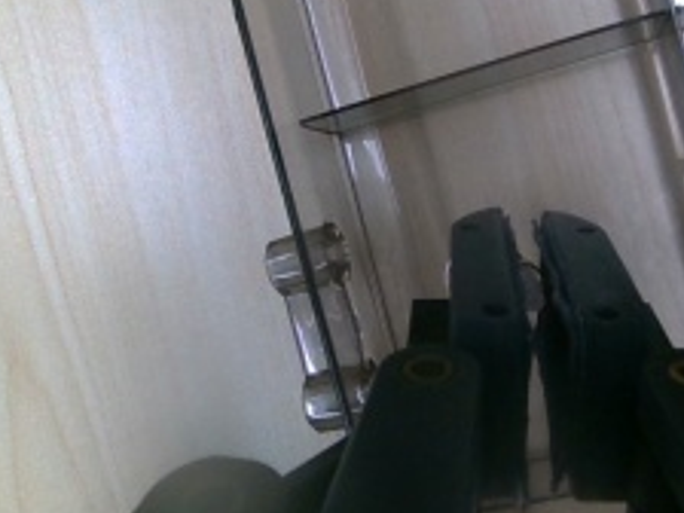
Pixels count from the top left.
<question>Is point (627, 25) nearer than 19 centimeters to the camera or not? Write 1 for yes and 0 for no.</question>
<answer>1</answer>
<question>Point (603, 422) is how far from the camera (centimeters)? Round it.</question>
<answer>7 centimeters</answer>
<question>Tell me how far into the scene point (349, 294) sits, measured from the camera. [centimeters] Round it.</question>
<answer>13 centimeters</answer>
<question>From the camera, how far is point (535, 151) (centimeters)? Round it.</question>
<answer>12 centimeters</answer>
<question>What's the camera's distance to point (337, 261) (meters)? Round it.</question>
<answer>0.12 meters</answer>
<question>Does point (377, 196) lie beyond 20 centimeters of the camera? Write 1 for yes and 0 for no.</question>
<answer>0</answer>
